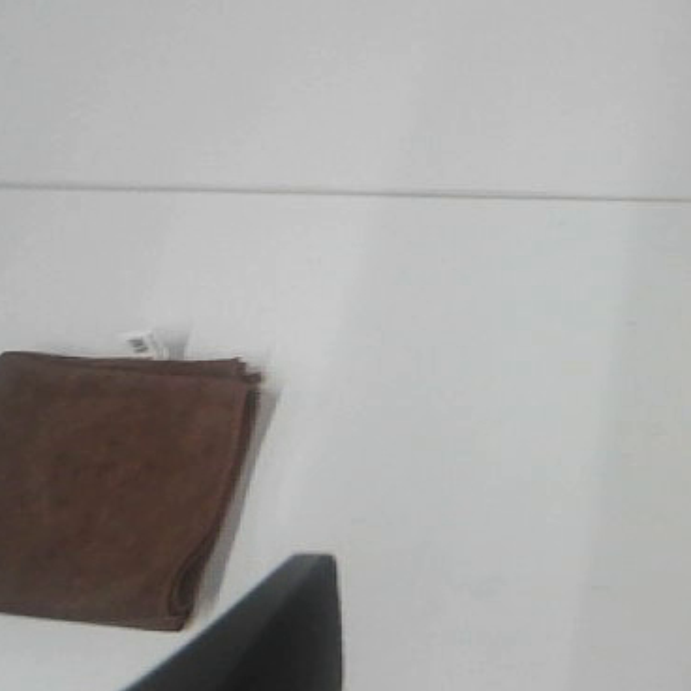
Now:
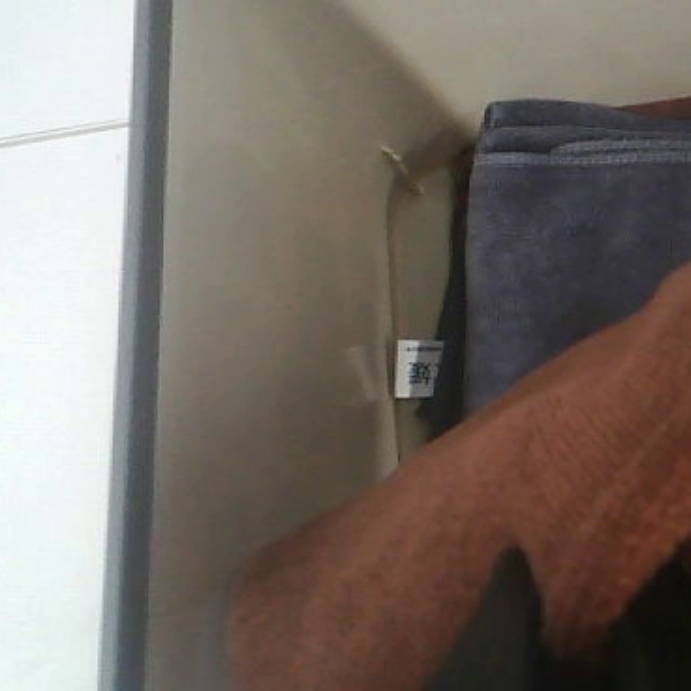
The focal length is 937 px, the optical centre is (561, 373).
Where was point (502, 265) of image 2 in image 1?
out of view
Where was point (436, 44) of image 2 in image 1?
out of view
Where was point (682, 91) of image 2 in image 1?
out of view
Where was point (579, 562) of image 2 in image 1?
moved
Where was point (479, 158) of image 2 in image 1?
out of view
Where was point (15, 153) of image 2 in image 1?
[483, 206]
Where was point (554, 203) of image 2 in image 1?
out of view
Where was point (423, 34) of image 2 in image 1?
out of view
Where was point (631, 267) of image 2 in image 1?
out of view
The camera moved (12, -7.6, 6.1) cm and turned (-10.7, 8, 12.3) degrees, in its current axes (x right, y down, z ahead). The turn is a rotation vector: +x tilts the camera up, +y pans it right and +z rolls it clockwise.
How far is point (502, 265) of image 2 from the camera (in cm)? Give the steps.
Same point in image 1: out of view, so can't triangulate
Estimated depth ≈ 39.6 cm
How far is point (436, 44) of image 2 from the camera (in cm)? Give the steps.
Same point in image 1: out of view, so can't triangulate
Estimated depth ≈ 38.1 cm
